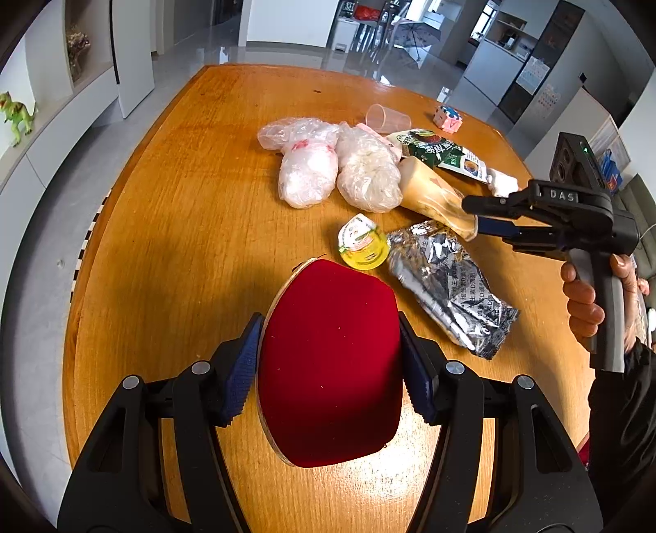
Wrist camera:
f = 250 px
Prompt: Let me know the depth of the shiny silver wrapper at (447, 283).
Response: It's about 19.0 centimeters away.

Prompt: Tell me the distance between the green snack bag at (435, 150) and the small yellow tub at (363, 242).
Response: About 18.0 centimeters, straight-line.

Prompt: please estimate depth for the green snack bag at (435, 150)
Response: Its depth is about 27.3 centimeters.

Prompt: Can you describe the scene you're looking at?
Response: I'm looking down at a wooden table in a bright indoor space with a shiny grey floor and white cabinets. Plastic bags, a clear cup and various packaging are gathered on the table, and a red paddle is between my gripper's jaws. On the right, someone's hand is holding another black gripper device.

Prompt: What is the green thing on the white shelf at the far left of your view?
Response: A toy dinosaur

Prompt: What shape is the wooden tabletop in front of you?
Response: It is a rounded, oval-like shape with curved edges.

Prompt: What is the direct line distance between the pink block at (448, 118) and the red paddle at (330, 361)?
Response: Around 45.2 centimeters, point to point.

